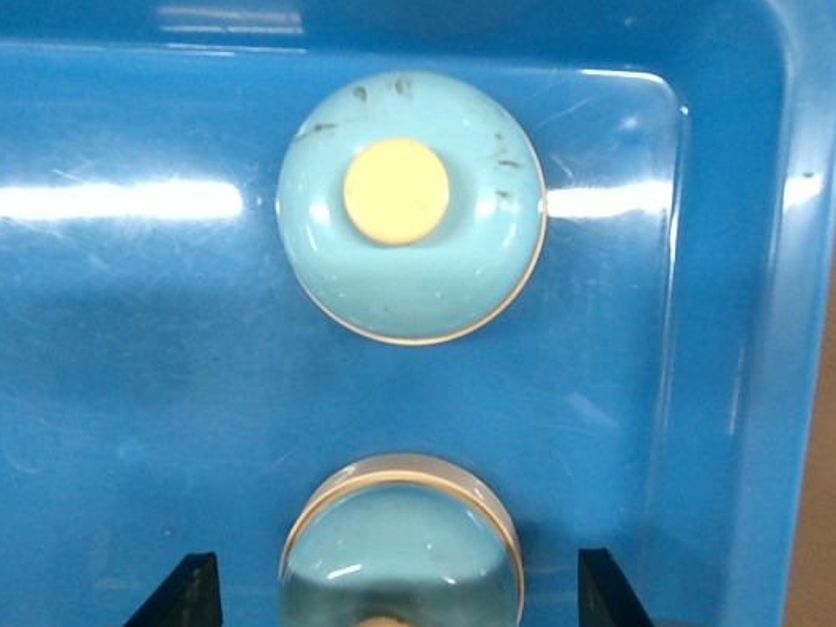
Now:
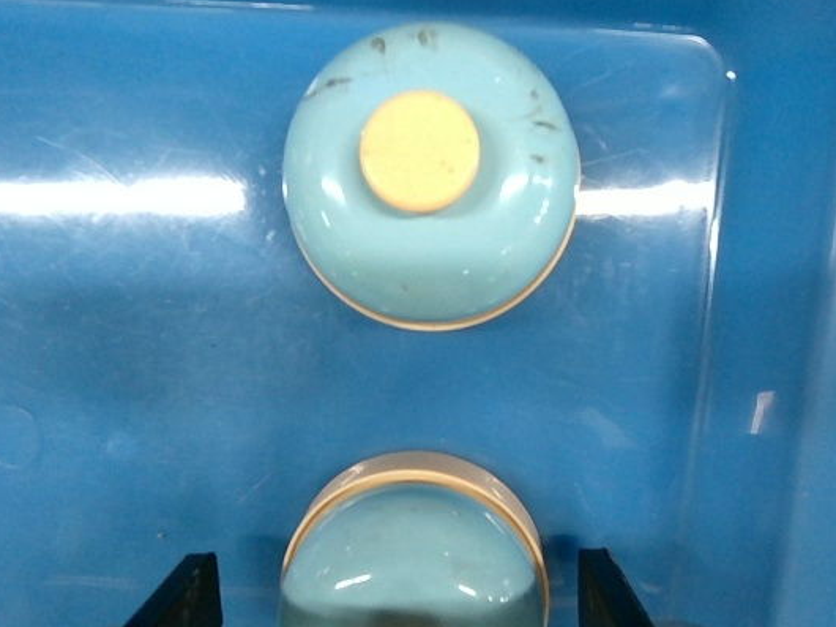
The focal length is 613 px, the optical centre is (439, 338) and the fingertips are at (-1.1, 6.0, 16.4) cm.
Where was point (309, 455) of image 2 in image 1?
[306, 458]
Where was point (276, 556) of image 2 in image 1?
[275, 551]
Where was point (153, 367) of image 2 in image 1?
[161, 378]
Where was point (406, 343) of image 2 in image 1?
[392, 355]
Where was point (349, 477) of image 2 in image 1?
[341, 478]
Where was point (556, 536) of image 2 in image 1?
[531, 527]
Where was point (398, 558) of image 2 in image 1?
[384, 550]
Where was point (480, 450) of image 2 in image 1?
[460, 451]
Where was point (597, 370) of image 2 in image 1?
[567, 377]
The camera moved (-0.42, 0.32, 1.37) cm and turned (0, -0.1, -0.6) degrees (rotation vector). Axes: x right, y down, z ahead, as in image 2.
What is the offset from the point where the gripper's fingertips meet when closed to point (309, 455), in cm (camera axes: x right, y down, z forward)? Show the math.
In image 1: (306, 458)
Lens distortion: small
Corrected for the turn = (306, 458) rotated by (0, 0.1, 0.6) degrees = (306, 457)
Shift in x = 306 − 309 = -3 px, too small to triangulate
Estimated depth ≈ 15.1 cm
Right of the camera = (x − centre x) × depth / focal length = (309 − 439) × 15.1 / 613 = -3.2 cm
Down from the camera = (y − centre y) × depth / focal length = (455 − 338) × 15.1 / 613 = 2.9 cm
Offset = (right, down, depth) − fingertips = (-3.2, 2.9, 15.1) − (-1.1, 6.0, 16.4) = (-2.1, -3.1, -1.3) cm
Would the fingertips close on that exact spot? no
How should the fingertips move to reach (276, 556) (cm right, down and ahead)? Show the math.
In image 1: (275, 551)
Lens distortion: small
Corrected for the turn = (275, 551) rotated by (0, 0.1, 0.6) degrees = (274, 549)
Shift in y = 549 − 556 = -7 px, too small to triangulate
Estimated depth ≈ 15.5 cm
Right of the camera = (x − centre x) × depth / focal length = (276 − 439) × 15.5 / 613 = -4.1 cm
Down from the camera = (y − centre y) × depth / focal length = (556 − 338) × 15.5 / 613 = 5.5 cm
Offset = (right, down, depth) − fingertips = (-4.1, 5.5, 15.5) − (-1.1, 6.0, 16.4) = (-3.0, -0.5, -0.9) cm
Would the fingertips close on that exact spot? maybe
